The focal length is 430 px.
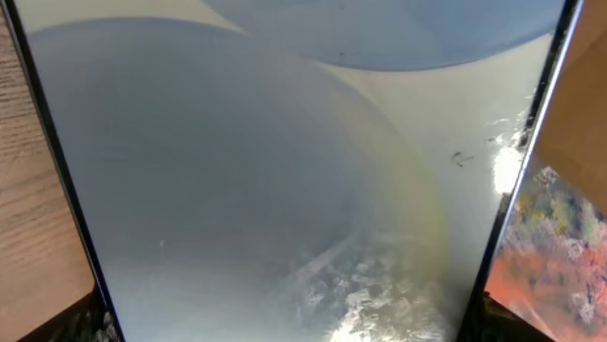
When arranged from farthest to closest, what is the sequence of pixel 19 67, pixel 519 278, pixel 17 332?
1. pixel 519 278
2. pixel 17 332
3. pixel 19 67

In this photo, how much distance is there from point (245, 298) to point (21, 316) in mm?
240

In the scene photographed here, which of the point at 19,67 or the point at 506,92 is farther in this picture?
the point at 19,67

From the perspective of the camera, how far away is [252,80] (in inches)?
2.55

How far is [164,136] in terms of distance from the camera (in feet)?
0.224

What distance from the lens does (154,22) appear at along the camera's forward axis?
60mm

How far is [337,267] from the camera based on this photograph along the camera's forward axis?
0.268 feet

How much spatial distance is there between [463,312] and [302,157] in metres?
0.048

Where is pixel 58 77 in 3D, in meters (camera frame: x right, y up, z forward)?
(-0.037, 0.014, 0.063)

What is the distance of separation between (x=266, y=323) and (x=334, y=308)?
0.014 metres

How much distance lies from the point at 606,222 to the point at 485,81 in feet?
3.045

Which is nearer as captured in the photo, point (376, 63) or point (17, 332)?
point (376, 63)

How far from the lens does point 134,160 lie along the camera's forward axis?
0.070 meters

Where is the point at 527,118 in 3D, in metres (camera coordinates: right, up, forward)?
(0.034, 0.008, 0.065)

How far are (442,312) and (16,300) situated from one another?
9.75 inches

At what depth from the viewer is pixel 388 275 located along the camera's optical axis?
8.2cm

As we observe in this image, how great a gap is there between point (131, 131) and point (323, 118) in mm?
31

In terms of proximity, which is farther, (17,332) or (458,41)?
(17,332)

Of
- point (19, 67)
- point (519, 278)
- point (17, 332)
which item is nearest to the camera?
point (19, 67)

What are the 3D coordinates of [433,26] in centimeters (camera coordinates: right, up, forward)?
(1.8, 2.0, 6.0)

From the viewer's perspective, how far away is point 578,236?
85.5 centimetres

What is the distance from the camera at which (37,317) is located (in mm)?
267

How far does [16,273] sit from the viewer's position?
21.8 cm
